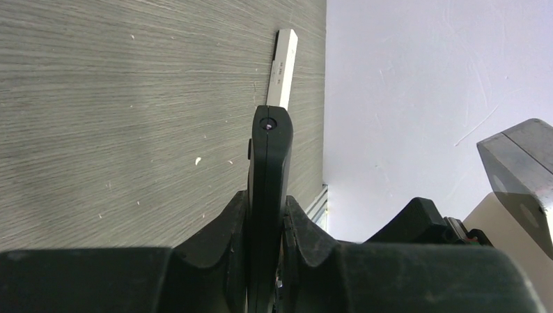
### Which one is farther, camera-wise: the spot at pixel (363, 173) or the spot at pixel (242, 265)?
the spot at pixel (363, 173)

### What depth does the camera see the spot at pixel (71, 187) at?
19.2 centimeters

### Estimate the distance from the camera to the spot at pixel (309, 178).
69.5 centimeters

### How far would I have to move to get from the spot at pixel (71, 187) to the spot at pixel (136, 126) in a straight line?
6.7 centimeters

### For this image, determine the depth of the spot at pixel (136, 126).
23.6 centimeters

